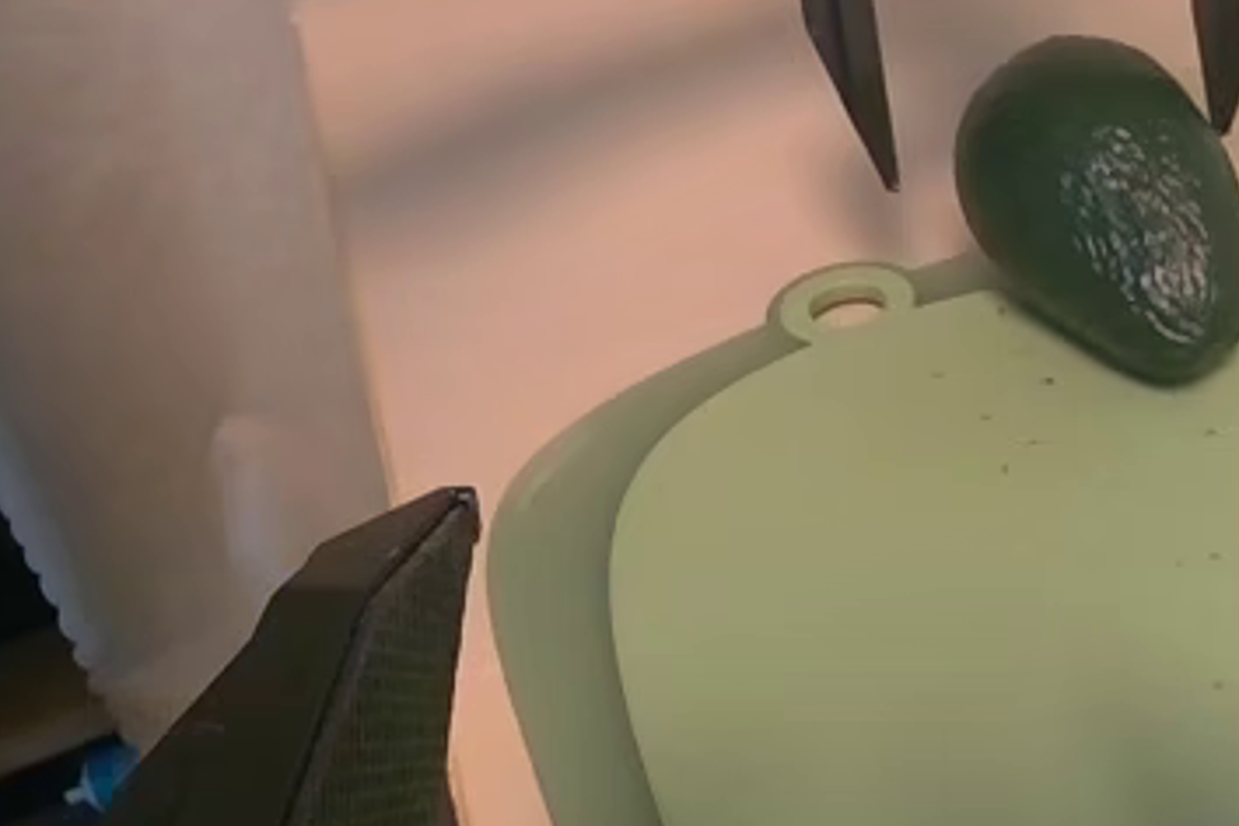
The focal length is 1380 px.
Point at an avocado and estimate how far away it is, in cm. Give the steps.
Position in the image: (1100, 190)
Edges: (1009, 288), (1220, 137)
Size in pixels = sqrt((1220 - 1009)**2 + (288 - 137)**2) = 259 px
True size ~ 5.8 cm
Distance = focal length * true size / size in pixels = 1380 * 5.8 / 259 = 30.9 cm
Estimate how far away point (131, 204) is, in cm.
102.8
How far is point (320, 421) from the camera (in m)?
1.176
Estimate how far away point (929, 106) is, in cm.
45.4
